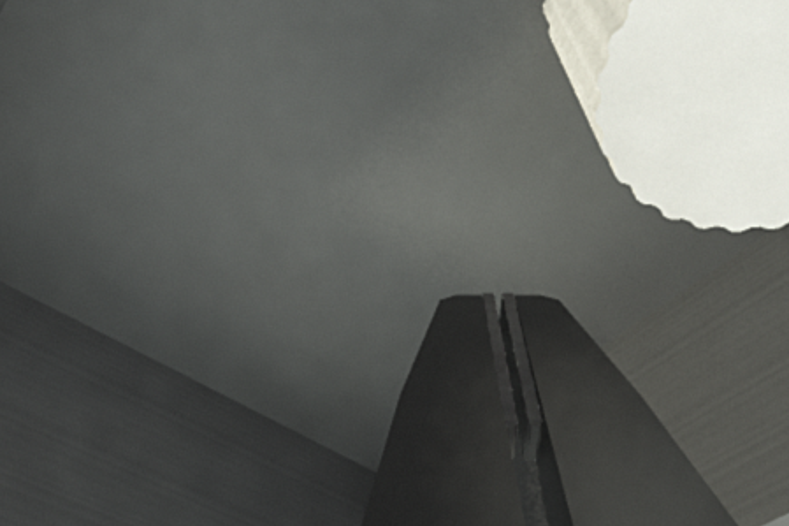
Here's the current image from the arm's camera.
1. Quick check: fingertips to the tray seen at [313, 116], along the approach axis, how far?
0.020 m
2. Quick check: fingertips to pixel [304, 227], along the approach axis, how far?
0.021 m
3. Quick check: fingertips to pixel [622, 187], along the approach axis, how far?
0.021 m
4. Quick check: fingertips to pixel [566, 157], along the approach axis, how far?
0.020 m
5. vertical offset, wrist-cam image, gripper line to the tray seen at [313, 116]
0.019 m up
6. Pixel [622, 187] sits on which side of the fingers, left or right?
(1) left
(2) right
2
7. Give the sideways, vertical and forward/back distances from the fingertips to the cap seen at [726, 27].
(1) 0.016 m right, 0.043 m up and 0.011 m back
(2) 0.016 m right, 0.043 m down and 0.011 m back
1
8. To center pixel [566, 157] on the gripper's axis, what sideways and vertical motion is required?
0.012 m right and 0.012 m up
